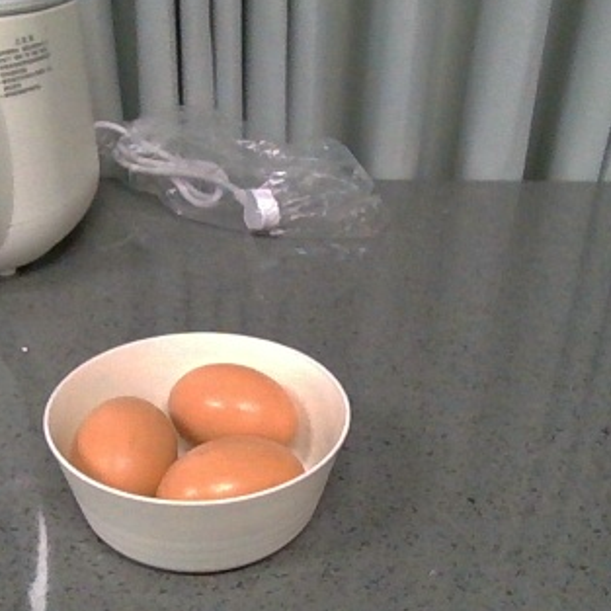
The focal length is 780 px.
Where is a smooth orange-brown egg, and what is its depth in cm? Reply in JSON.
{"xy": [219, 401], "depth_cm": 32.6}
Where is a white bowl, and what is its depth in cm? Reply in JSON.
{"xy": [162, 533], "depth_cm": 26.9}
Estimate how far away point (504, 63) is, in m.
0.674
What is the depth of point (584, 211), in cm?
65.5
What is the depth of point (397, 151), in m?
0.726
